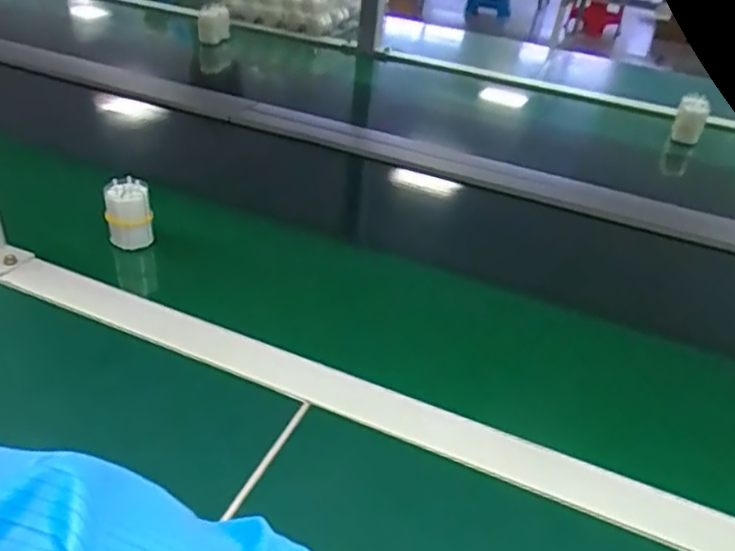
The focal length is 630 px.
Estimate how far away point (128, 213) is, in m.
0.57
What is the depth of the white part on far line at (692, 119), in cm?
100.3
